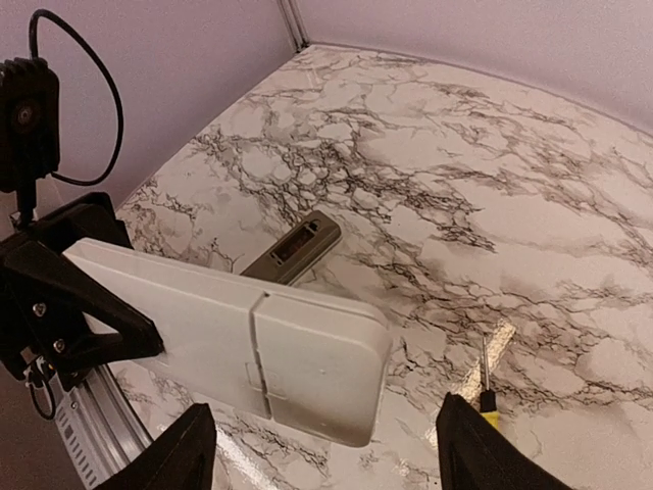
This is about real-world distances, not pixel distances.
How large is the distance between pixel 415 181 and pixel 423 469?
31.5cm

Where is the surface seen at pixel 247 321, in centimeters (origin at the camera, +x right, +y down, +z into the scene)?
(-2.0, 2.2, 9.4)

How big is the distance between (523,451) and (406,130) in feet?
1.368

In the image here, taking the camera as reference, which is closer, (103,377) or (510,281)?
(510,281)

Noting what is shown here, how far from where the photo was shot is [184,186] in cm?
53.7

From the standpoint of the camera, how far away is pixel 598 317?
0.260 m

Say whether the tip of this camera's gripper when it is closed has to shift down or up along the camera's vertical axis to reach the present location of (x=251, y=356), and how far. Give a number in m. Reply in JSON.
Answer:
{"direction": "up", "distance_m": 0.017}

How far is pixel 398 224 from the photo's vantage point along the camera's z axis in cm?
38.6

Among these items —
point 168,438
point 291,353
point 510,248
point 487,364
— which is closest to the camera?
point 168,438

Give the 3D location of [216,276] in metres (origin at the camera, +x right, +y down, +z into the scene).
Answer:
(-0.032, 0.010, 0.106)

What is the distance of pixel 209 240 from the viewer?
1.481ft

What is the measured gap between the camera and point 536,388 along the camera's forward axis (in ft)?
0.818

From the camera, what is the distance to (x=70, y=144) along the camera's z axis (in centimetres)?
50.6

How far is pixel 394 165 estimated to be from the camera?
436mm

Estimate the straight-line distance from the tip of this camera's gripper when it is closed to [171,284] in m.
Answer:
0.062

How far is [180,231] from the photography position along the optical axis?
0.479 m

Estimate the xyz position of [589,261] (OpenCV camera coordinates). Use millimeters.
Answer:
(282, 20, 292)

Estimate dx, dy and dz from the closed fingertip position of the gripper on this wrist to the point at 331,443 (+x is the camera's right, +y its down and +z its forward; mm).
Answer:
(9, 125, 181)

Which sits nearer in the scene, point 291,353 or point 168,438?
point 168,438

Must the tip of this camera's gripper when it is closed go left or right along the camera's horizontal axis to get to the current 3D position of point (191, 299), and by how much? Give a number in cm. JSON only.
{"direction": "left", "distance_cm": 4.0}

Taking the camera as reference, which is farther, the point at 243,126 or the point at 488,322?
the point at 243,126

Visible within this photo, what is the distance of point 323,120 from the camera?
1.746 ft

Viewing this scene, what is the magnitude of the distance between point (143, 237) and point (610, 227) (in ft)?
2.068

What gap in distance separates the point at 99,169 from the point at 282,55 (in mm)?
505

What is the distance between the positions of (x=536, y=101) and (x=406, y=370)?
44.0 cm

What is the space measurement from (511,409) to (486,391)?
3.2 cm

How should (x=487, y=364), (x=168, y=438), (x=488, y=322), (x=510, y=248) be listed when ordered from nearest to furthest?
(x=168, y=438) → (x=487, y=364) → (x=488, y=322) → (x=510, y=248)
